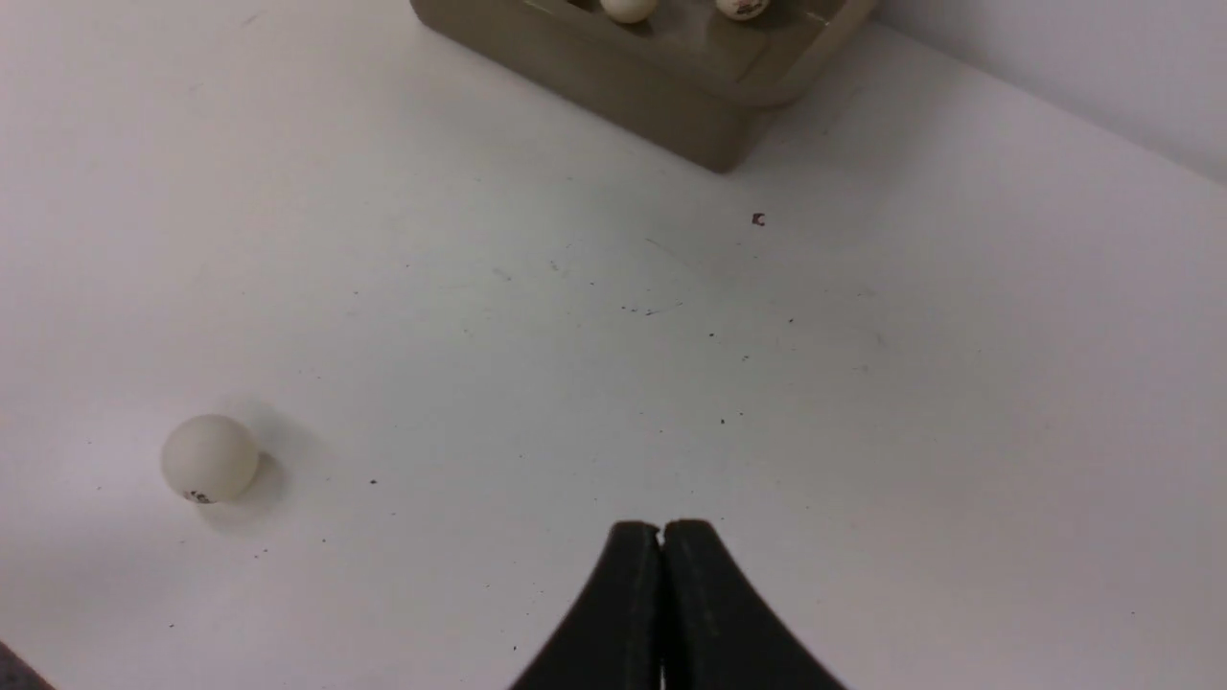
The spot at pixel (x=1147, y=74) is 42 millimeters above the work surface.
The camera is 413 millimeters above the work surface.
